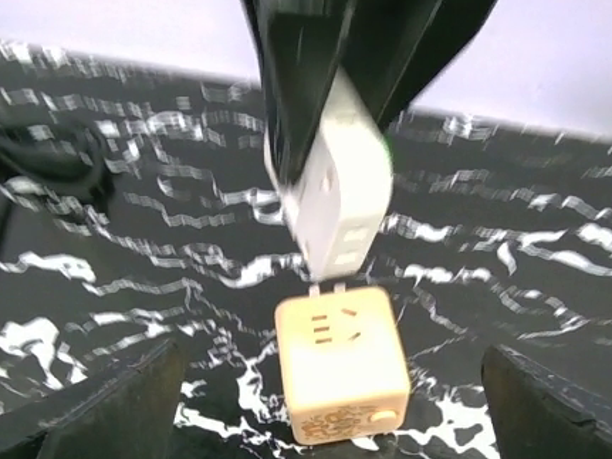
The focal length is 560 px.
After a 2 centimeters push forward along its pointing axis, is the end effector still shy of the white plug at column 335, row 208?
yes
